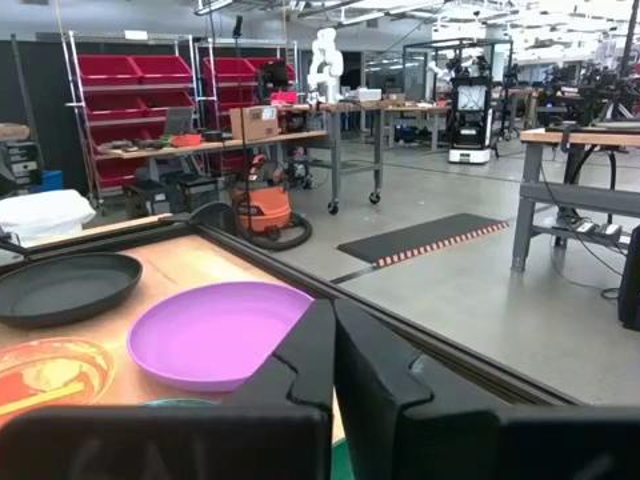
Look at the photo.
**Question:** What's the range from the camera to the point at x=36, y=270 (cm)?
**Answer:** 59.2cm

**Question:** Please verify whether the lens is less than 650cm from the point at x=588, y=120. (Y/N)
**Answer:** Y

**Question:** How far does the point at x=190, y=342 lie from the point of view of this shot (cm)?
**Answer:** 44.6cm

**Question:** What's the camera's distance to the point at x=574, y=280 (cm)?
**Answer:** 284.7cm

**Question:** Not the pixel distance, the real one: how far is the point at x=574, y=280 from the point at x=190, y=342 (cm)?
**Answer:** 297.3cm

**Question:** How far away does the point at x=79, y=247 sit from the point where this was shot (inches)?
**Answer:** 27.8in

